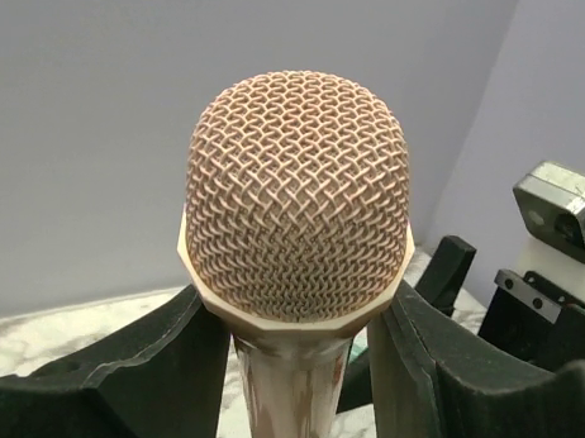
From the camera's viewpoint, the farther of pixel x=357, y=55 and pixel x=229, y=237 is pixel x=357, y=55.
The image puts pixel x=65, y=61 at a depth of 0.591 m.
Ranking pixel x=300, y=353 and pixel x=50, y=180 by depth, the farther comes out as pixel x=50, y=180.
